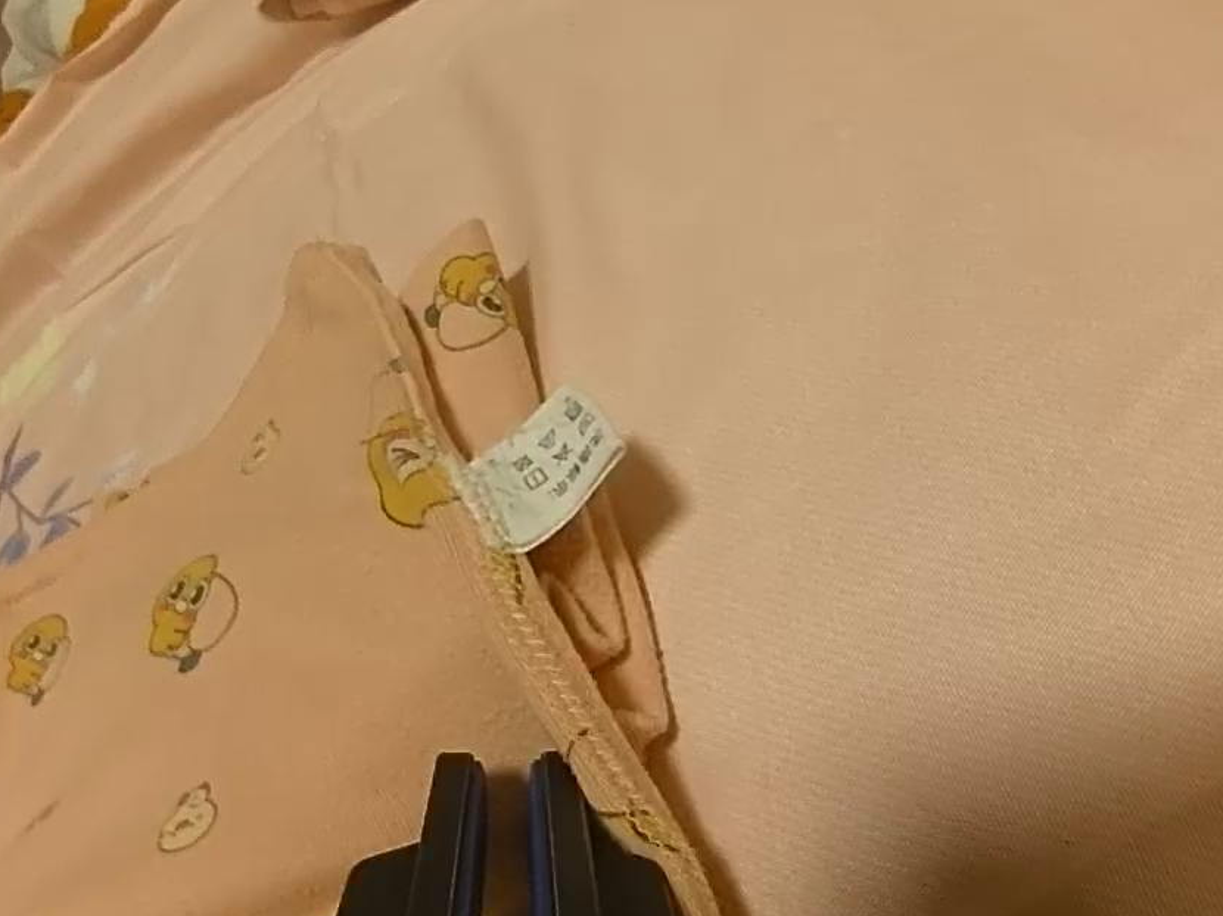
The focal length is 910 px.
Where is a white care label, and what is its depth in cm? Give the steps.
Position in the image: (550, 476)
Edges: (485, 520), (609, 421)
Apparent size = sqrt((609 - 485)**2 + (520 - 421)**2) = 159 px
True size ~ 2.4 cm
Depth = focal length * true size / apparent size = 910 * 2.4 / 159 = 13.7 cm
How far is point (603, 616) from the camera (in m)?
0.124
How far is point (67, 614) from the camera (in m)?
0.201
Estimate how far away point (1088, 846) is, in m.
0.075
